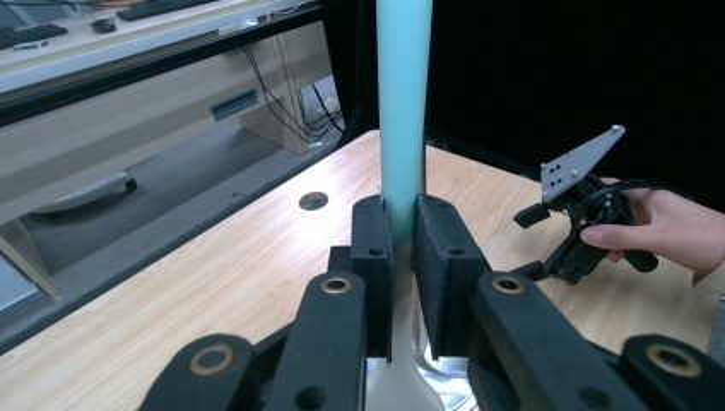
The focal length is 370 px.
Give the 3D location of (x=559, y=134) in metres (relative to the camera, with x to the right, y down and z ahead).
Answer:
(0.621, -0.225, 1.164)

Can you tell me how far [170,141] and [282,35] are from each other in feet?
2.15

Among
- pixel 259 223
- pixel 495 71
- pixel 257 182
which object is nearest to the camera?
pixel 259 223

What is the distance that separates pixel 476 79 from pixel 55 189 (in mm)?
1482

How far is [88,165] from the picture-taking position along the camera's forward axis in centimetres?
129.5

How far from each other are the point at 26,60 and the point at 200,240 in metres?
1.01

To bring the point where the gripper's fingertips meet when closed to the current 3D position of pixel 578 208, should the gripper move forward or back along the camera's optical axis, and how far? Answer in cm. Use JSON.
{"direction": "forward", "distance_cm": 24.4}

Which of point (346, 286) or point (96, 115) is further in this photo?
point (96, 115)

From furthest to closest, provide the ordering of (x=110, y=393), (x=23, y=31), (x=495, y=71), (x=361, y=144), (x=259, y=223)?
1. (x=23, y=31)
2. (x=495, y=71)
3. (x=361, y=144)
4. (x=259, y=223)
5. (x=110, y=393)

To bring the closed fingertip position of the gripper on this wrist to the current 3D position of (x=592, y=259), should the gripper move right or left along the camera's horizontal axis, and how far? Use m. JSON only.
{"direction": "right", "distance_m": 0.220}

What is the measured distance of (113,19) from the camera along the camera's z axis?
55.22 inches

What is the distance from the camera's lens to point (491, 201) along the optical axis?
1.883 feet

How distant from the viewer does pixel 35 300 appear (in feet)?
4.34

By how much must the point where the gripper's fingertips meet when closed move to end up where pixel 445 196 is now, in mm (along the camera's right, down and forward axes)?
(123, -23, 482)

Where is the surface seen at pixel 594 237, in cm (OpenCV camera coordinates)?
(22.1, 3.0, 35.3)

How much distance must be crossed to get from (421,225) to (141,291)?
53.2 cm

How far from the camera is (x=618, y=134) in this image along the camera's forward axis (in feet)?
1.11

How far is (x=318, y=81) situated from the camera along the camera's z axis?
6.751ft

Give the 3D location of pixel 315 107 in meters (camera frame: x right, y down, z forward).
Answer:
(-0.265, -0.553, 2.081)

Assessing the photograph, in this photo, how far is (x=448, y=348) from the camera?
0.08 metres

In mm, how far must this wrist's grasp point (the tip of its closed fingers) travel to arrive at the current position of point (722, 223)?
375

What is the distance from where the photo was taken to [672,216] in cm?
34.2

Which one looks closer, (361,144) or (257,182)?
(361,144)

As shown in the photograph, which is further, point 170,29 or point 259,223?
point 170,29

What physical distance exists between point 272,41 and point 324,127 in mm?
612

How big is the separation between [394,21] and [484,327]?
61 mm

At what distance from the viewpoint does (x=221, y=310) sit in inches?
18.35
